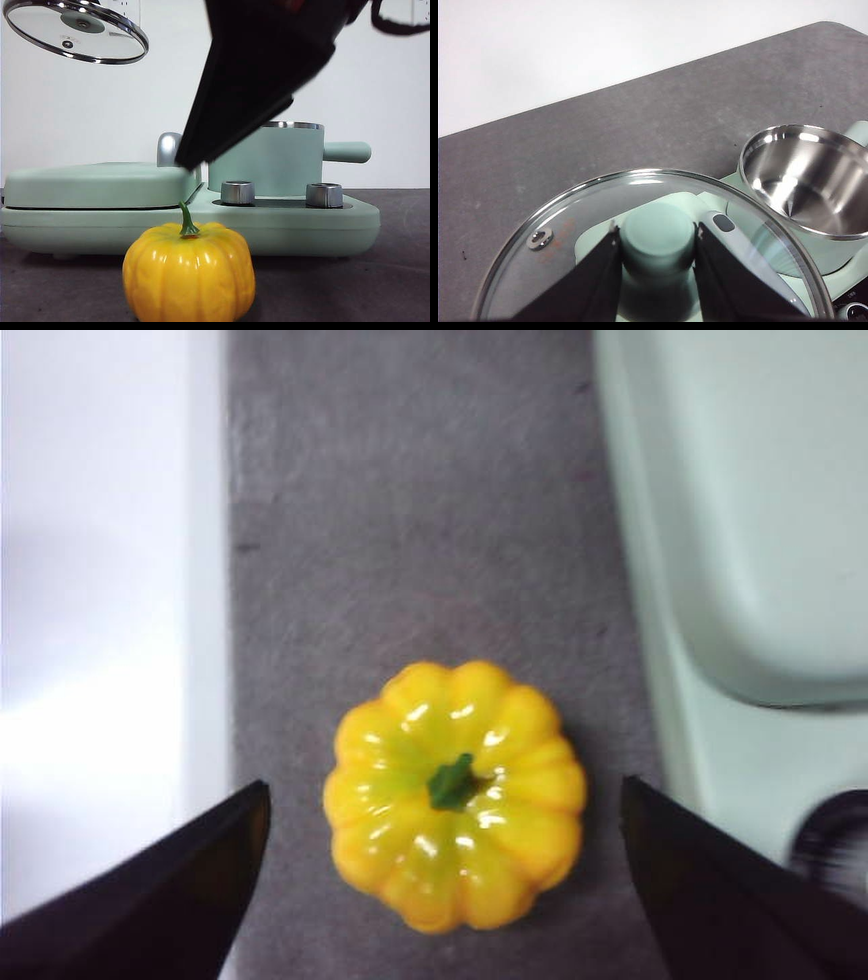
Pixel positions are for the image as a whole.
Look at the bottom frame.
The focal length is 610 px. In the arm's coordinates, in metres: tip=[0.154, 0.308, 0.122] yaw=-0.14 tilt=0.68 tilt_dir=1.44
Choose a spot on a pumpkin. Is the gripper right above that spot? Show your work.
Pumpkin: pixel (456, 793)
Spot straight below the gripper: (447, 811)
Error right in the picture ≈ 0.002 m
Error up in the picture ≈ 0.005 m
Picture right, in the arm's axes = (cos(yaw), sin(yaw)) = (cos(-0.14), sin(-0.14)) = (0.990, -0.140)
Picture up, in the arm's axes = (-sin(yaw), cos(yaw)) = (0.140, 0.990)
Move = error right · picture right + error up · picture up = 0.002 · (0.990, -0.140) + 0.005 · (0.140, 0.990) = (0.003, 0.005) m
Target = tip + move = (0.154, 0.308) + (0.003, 0.005) = (0.157, 0.313) m
Length of the move = √(0.003² + 0.005²) = 0.006 m
Lined up (within 0.02 m)? 0.006 < 0.02, so yes
